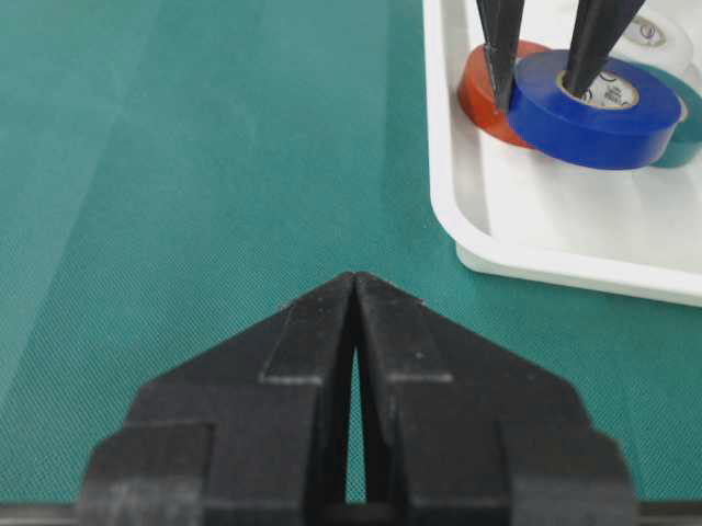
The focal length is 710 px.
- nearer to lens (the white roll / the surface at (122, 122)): the surface at (122, 122)
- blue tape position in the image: (592, 110)
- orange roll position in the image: (483, 92)
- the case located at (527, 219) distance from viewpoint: 13.2 inches
